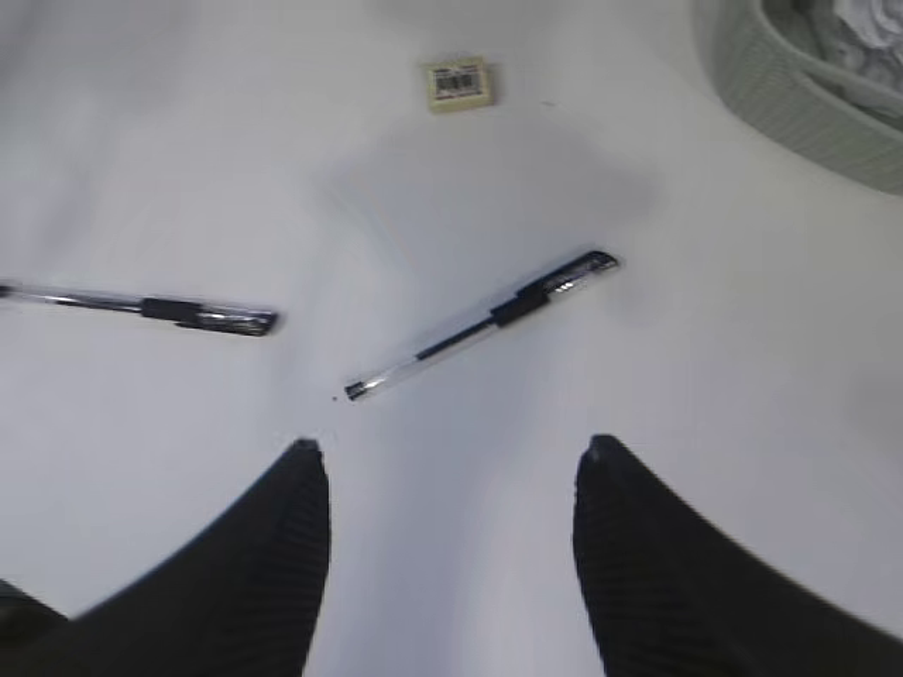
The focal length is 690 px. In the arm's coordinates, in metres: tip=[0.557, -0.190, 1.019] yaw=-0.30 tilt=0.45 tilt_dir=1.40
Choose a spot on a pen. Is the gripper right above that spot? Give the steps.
Pen: at (481, 326)
Where the gripper would land: (469, 372)
Gap right in the picture ≈ 0.007 m
Gap up in the picture ≈ 0.023 m
Picture right, in the arm's axes = (cos(yaw), sin(yaw)) = (cos(-0.30), sin(-0.30)) = (0.955, -0.296)
Picture up, in the arm's axes = (-sin(yaw), cos(yaw)) = (0.296, 0.955)
Move = gap right × picture right + gap up × picture up = 0.007 × (0.955, -0.296) + 0.023 × (0.296, 0.955) = (0.013, 0.020) m
Target = tip + move = (0.557, -0.190) + (0.013, 0.020) = (0.570, -0.170) m
Distance to move = √(0.013² + 0.020²) = 0.024 m
Lined up (within 0.02 m)? 0.024 ≥ 0.02, so no
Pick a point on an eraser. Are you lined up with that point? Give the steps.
Eraser: at (462, 81)
Where the gripper would land: (469, 372)
Gap right in the picture ≈ -0.002 m
Gap up in the picture ≈ 0.149 m
Picture right, in the arm's axes = (cos(yaw), sin(yaw)) = (cos(-0.30), sin(-0.30)) = (0.955, -0.296)
Picture up, in the arm's axes = (-sin(yaw), cos(yaw)) = (0.296, 0.955)
Move = gap right × picture right + gap up × picture up = -0.002 × (0.955, -0.296) + 0.149 × (0.296, 0.955) = (0.042, 0.143) m
Target = tip + move = (0.557, -0.190) + (0.042, 0.143) = (0.599, -0.047) m
Distance to move = √(0.042² + 0.143²) = 0.149 m
Lined up (within 0.02 m)? 0.149 ≥ 0.02, so no
